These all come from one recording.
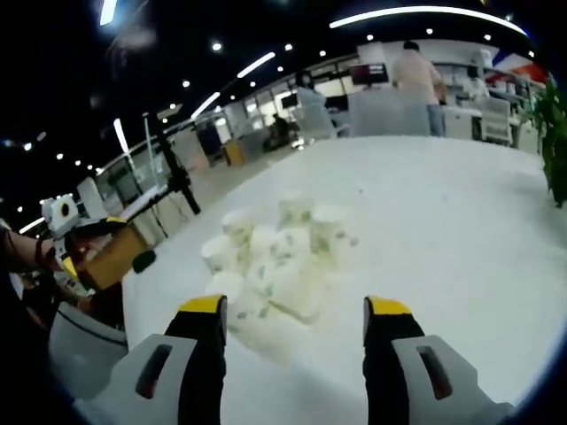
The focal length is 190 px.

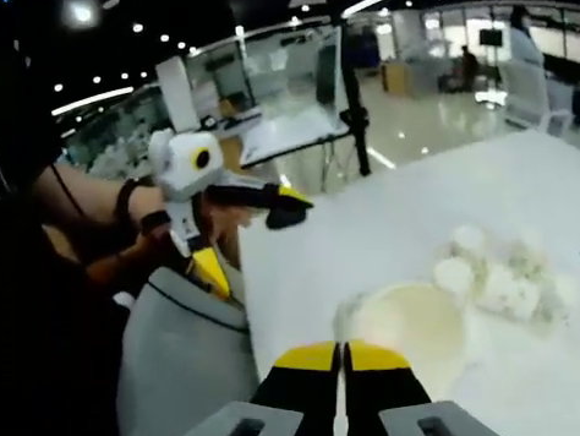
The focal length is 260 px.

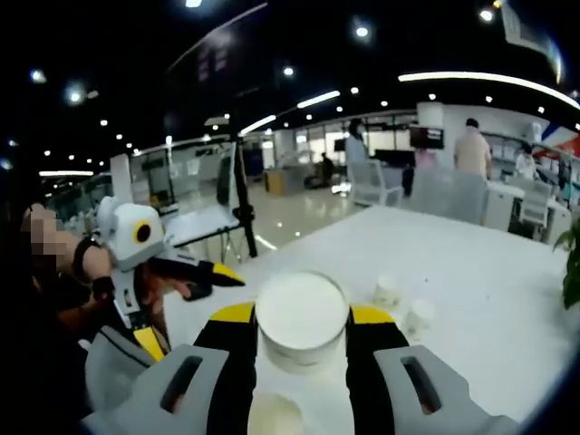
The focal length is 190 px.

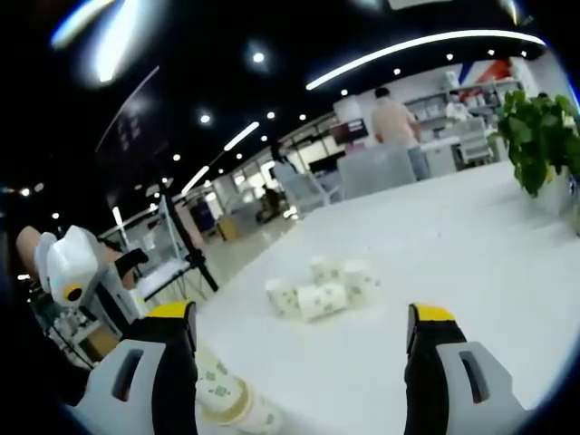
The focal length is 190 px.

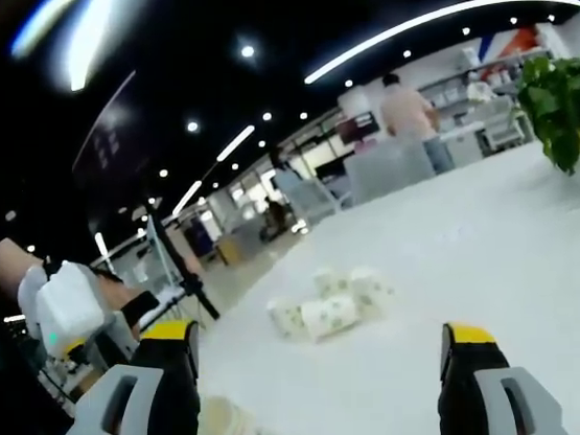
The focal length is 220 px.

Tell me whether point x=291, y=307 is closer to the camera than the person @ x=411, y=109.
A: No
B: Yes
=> B
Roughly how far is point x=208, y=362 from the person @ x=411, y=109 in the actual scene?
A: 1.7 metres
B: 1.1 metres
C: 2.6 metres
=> C
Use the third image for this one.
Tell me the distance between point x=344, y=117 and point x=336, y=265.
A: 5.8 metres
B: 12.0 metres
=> A
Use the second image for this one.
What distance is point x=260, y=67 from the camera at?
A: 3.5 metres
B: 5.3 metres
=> B
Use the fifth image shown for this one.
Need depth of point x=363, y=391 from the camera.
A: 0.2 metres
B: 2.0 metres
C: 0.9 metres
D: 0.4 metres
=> A
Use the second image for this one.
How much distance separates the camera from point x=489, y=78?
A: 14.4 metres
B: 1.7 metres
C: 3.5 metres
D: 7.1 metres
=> C
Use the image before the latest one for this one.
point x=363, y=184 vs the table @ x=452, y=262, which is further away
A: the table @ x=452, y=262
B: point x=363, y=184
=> B
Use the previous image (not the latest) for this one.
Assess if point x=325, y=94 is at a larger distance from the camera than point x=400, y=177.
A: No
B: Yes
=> B
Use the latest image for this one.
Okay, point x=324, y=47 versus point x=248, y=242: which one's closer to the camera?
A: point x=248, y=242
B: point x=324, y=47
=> B
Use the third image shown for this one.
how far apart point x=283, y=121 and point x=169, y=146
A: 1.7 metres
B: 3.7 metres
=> B
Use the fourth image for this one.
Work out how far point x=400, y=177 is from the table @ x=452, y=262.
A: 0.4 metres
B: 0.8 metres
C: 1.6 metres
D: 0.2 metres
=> B
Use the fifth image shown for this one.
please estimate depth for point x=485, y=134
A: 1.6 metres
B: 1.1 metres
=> A
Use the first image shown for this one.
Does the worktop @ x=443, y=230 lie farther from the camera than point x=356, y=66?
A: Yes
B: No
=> B
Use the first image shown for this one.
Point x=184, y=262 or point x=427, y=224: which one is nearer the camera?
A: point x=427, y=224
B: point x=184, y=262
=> A
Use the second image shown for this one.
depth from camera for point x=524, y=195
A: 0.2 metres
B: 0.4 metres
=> B
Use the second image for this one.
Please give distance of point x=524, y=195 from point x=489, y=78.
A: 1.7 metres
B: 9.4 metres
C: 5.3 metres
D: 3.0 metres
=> C
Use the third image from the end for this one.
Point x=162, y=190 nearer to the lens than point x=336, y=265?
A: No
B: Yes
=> A
